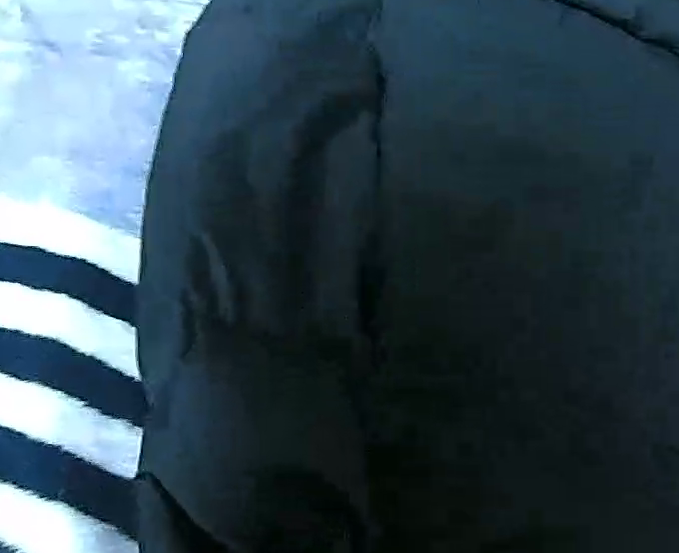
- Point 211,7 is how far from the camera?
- 21.5 cm
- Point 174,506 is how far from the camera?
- 10.1 cm
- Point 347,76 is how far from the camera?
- 19.7 cm
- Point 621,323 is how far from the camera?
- 16.3 cm
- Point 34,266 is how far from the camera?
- 15.7 cm
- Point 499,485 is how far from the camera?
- 13.3 cm
